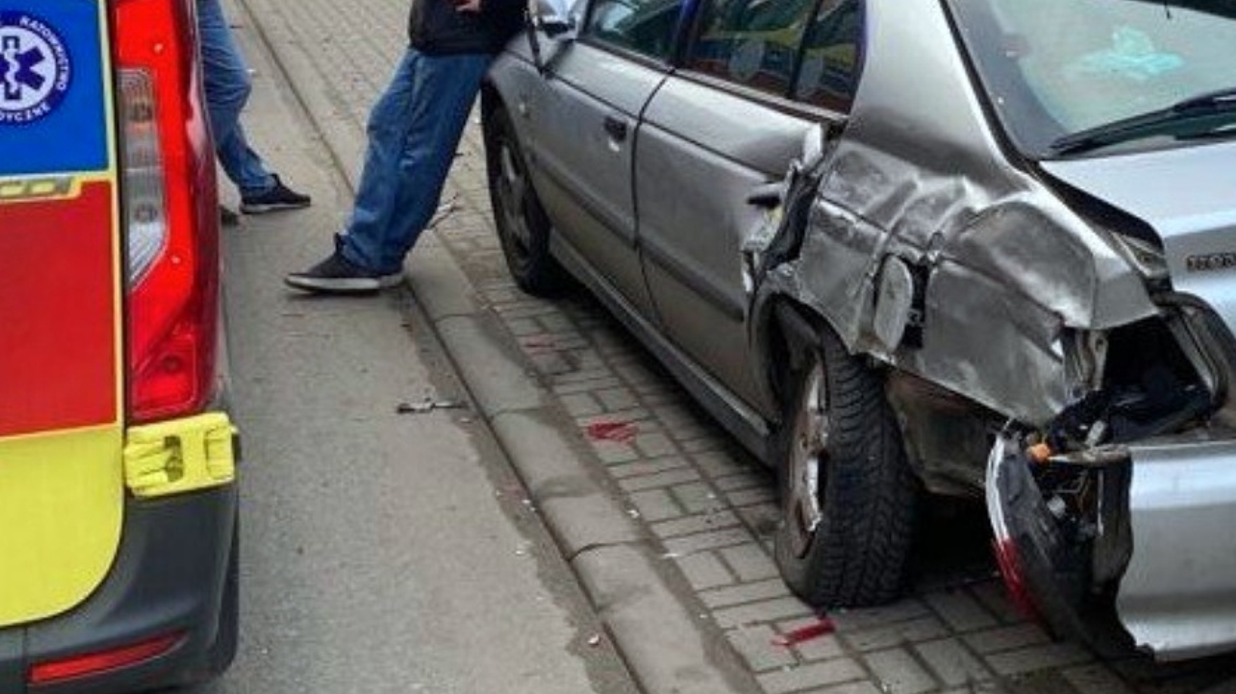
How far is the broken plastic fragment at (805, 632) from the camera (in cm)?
419.9
